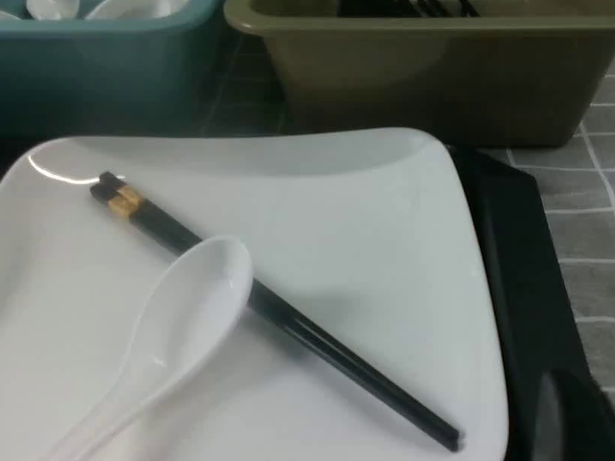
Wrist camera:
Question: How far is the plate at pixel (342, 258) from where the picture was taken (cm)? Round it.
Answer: 33 cm

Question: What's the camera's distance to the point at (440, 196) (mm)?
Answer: 337 mm

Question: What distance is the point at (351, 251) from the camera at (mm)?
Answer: 339 mm

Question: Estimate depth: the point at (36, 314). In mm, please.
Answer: 331 mm

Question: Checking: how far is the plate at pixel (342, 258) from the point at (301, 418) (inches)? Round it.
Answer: 4 in

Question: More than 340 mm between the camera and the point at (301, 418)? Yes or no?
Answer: No

